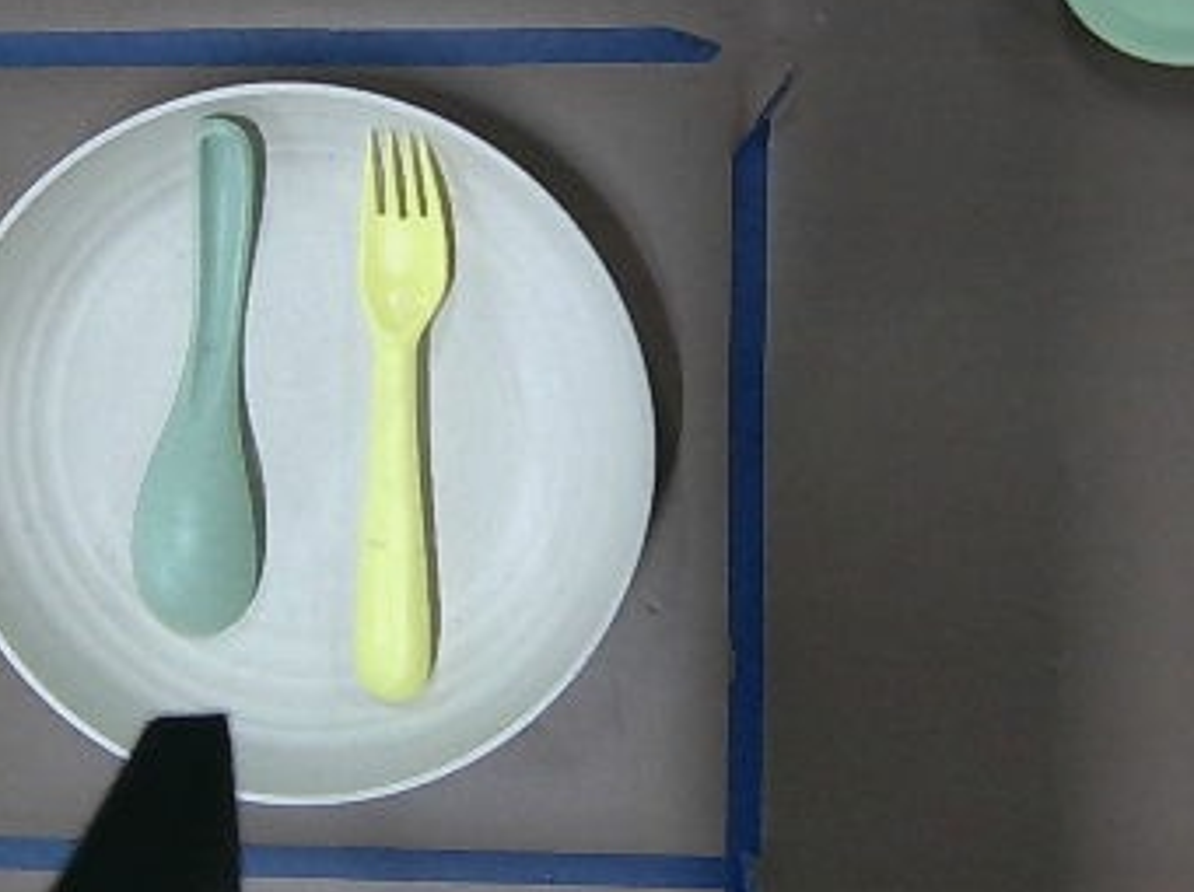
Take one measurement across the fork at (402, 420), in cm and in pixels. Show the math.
True size: about 16.2 cm
Edges: (400, 701), (405, 134)
Apparent size = sqrt((405 - 400)^2 + (701 - 134)^2) = 567 px
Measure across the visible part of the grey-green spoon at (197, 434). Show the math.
True size: about 14.6 cm
Edges: (197, 141), (197, 634)
Apparent size = 634 - 141 = 493 px
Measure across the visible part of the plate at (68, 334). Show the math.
True size: about 21.1 cm
Edges: (294, 85), (294, 802)
Apparent size = 802 - 85 = 717 px
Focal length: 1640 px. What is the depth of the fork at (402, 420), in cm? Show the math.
Distance from the camera = focal length * true size / apparent size = 1640 * 16.2 / 567 = 46.9 cm
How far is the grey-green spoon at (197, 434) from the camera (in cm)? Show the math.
Distance from the camera = focal length * true size / apparent size = 1640 * 14.6 / 493 = 48.6 cm
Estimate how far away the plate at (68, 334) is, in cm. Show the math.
Distance from the camera = focal length * true size / apparent size = 1640 * 21.1 / 717 = 48.3 cm
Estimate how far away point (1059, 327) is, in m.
0.46
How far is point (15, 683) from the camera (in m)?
0.49
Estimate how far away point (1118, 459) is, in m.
0.46
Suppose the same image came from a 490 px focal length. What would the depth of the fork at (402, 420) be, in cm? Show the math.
Distance from the camera = focal length * true size / apparent size = 490 * 16.2 / 567 = 14.0 cm
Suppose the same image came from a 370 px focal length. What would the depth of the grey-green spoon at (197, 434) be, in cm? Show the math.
Distance from the camera = focal length * true size / apparent size = 370 * 14.6 / 493 = 11.0 cm
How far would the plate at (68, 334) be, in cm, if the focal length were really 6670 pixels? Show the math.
Distance from the camera = focal length * true size / apparent size = 6670 * 21.1 / 717 = 196.3 cm
